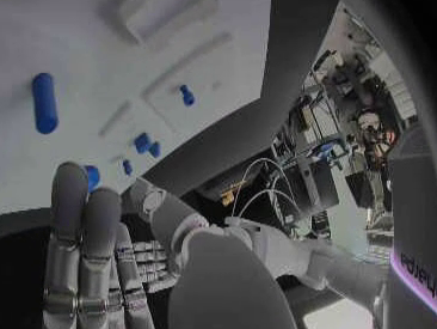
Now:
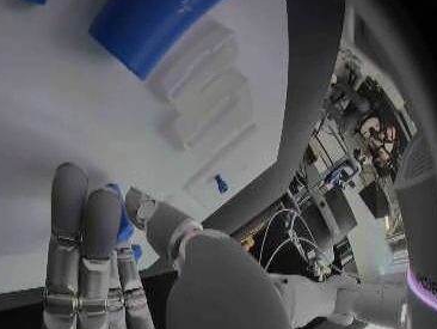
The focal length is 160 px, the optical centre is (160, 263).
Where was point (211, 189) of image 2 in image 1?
[177, 102]
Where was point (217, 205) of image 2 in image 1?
[187, 130]
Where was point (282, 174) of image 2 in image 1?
[265, 118]
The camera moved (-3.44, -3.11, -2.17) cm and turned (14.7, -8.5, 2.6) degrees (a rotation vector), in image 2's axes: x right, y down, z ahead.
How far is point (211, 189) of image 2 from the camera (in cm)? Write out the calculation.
Match in image 1: (177, 102)
Lens distortion: too large to triangulate
Estimated depth ~ 23.7 cm
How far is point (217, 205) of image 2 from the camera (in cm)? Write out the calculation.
Match in image 1: (187, 130)
Lens distortion: too large to triangulate
Estimated depth ~ 31.3 cm
